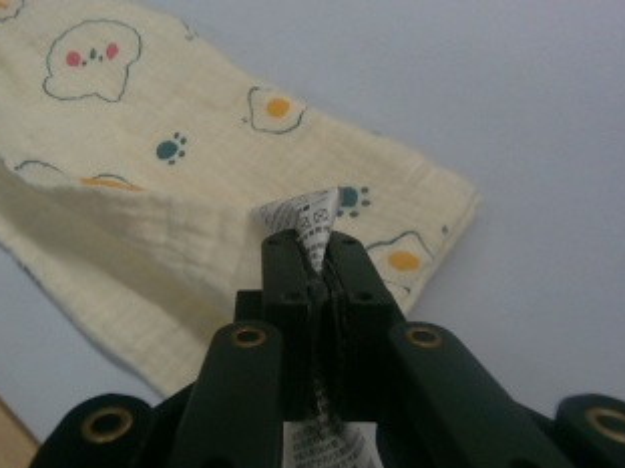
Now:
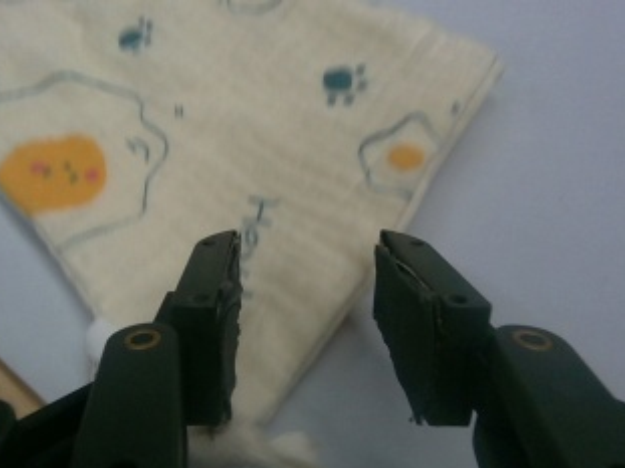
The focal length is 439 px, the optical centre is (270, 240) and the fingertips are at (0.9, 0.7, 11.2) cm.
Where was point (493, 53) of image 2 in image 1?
[474, 187]
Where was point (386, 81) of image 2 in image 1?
[387, 202]
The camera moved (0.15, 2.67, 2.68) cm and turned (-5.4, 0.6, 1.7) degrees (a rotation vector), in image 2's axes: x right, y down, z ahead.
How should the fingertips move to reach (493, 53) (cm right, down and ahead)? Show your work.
Same point in image 1: (474, 187)
Lens distortion: small
Without the rotation = (474, 187) rotated by (5.4, -0.6, -1.7) degrees = (469, 139)
Parallax in y = 139 - 53 = 86 px
Pixels from centre = 139 - 240 = -101 px
Depth = (focal length * move down - pixels from centre * move ahead) / parallax = (439 * 2.67 - (-101) * 2.68) / 86 = (1172.13 - (-270.68)) / 86 = 1442.81 / 86 = 16.8 cm
Right of the camera = (x - centre x) * depth / focal length = (493 - 270) * 16.8 / 439 = 8.5 cm
Down from the camera = (y - centre y) * depth / focal length = (53 - 240) * 16.8 / 439 = -7.2 cm
From the fingertips = (right, down, depth) - fingertips = (8.5, -7.2, 16.8) - (0.9, 0.7, 11.2) = (7.6, -7.9, 5.6) cm
Would closing now pinch that exact spot? no
